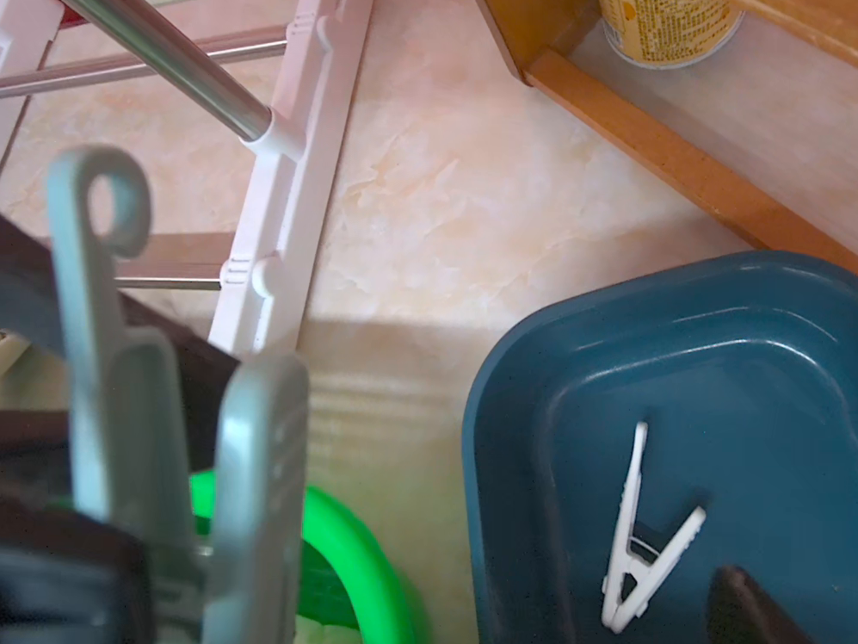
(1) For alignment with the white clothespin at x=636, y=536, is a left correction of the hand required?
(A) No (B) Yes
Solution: (A) No
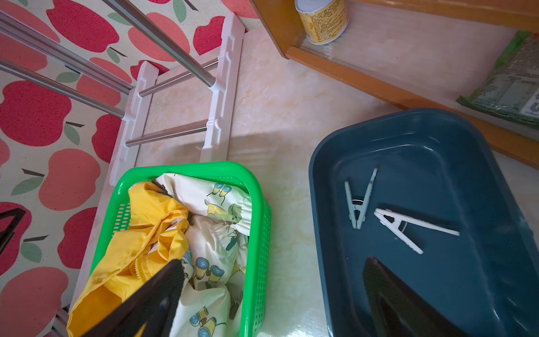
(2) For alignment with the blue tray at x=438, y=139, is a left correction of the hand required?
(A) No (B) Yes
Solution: (A) No
